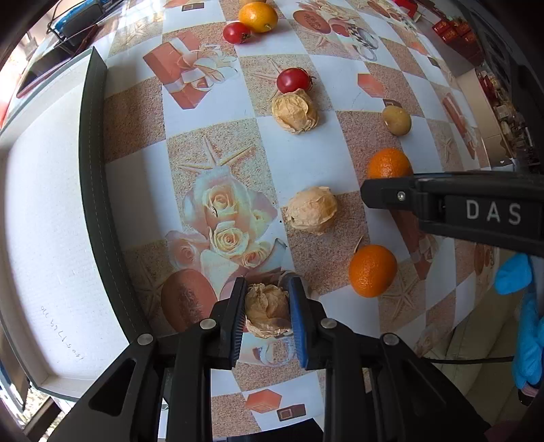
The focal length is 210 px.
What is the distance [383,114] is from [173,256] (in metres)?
0.19

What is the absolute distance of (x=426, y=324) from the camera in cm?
15.4

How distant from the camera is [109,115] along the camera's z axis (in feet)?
0.35

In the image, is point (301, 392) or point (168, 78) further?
point (301, 392)

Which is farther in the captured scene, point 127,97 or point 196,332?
point 127,97

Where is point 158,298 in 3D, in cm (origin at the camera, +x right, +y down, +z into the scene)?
(-7.1, 4.3, 11.8)

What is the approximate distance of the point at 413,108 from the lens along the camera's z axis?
147mm

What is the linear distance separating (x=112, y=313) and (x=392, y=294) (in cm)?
21.5

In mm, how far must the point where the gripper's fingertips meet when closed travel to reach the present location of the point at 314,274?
32

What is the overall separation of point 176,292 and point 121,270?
39 millimetres

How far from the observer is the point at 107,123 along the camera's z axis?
107 mm

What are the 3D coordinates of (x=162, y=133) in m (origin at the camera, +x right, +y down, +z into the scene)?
(-0.069, -0.065, 0.115)

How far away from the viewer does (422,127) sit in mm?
148

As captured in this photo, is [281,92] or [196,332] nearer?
[196,332]

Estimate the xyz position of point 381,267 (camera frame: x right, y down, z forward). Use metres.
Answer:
(0.069, 0.021, 0.111)

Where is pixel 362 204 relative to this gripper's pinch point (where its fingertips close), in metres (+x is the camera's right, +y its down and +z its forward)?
(0.069, -0.055, 0.007)

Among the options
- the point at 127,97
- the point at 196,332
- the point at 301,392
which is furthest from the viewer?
the point at 301,392

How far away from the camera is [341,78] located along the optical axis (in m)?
0.13

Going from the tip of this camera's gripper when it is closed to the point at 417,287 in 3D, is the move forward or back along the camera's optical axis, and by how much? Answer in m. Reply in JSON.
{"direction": "forward", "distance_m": 0.019}

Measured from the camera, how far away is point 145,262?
0.12 meters

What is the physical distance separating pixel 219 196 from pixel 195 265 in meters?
0.04

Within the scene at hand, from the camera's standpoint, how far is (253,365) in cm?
12.7

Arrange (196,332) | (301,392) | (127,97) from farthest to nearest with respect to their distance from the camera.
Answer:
1. (301,392)
2. (127,97)
3. (196,332)

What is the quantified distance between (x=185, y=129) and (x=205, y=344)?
123mm

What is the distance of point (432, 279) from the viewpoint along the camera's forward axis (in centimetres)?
15.3

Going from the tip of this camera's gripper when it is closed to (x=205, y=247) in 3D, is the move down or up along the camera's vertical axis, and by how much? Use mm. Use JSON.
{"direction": "up", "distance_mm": 25}

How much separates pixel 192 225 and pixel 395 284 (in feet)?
0.52
